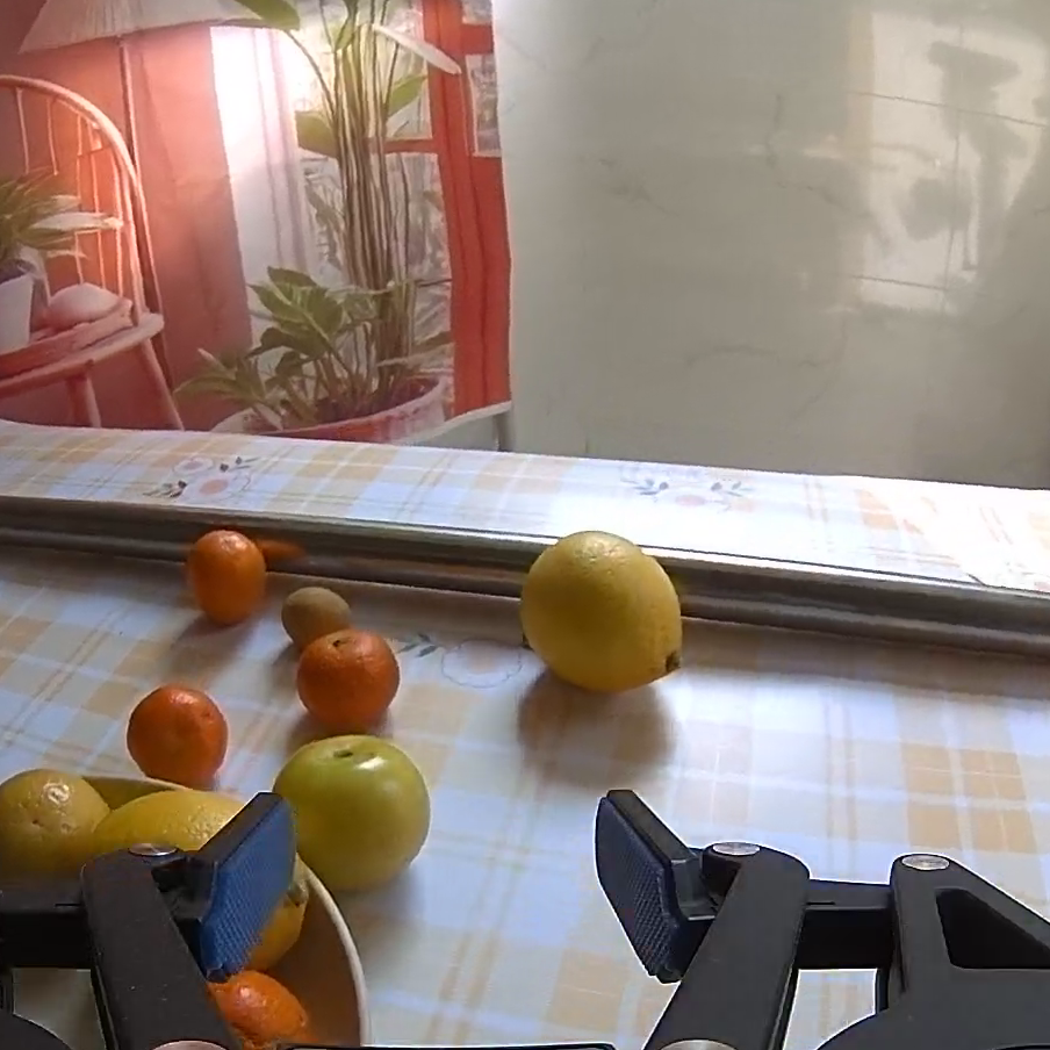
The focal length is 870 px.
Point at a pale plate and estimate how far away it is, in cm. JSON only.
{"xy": [321, 970], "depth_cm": 21.1}
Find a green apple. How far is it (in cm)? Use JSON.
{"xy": [353, 791], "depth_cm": 24.3}
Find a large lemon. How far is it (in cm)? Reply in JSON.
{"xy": [598, 608], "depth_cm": 29.8}
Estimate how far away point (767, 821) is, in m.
0.27
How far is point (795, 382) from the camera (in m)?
1.34
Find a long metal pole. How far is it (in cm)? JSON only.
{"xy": [720, 587], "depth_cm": 33.9}
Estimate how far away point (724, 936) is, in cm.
7.6
